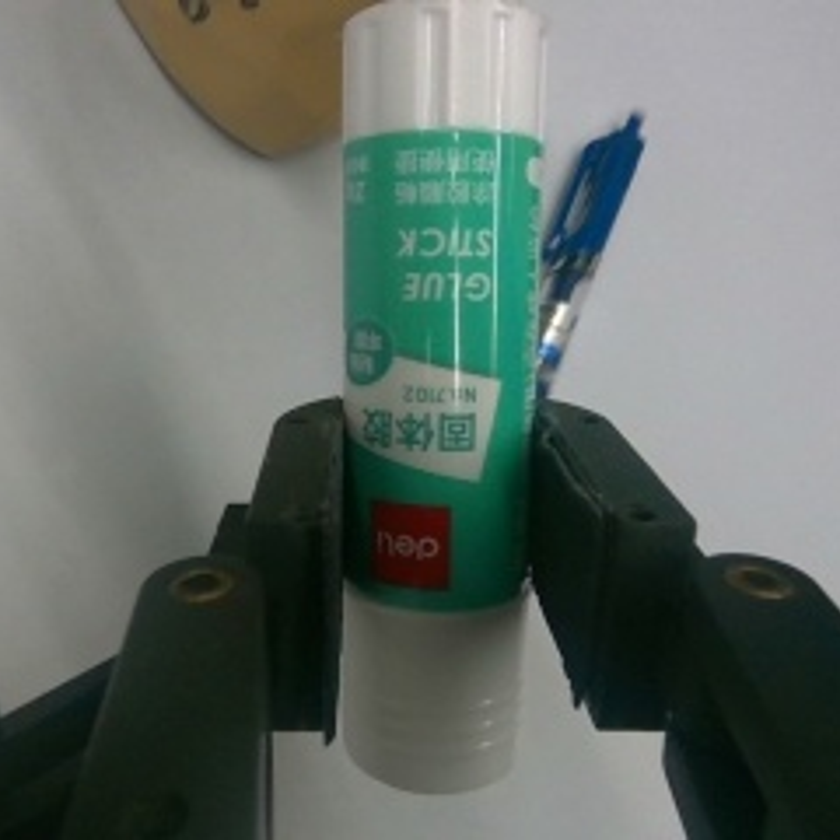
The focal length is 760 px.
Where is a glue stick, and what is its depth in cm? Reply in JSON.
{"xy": [446, 57], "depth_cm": 7.2}
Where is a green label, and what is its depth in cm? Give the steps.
Pixel: (439, 183)
Endpoints: (441, 131), (441, 607)
Span in pixels = 607 - 131 = 476 px
True span ~ 4.9 cm
Depth = focal length * true span / span in pixels = 760 * 4.9 / 476 = 7.8 cm
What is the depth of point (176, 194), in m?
0.16
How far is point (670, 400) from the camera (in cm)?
21.2
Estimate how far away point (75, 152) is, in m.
0.15
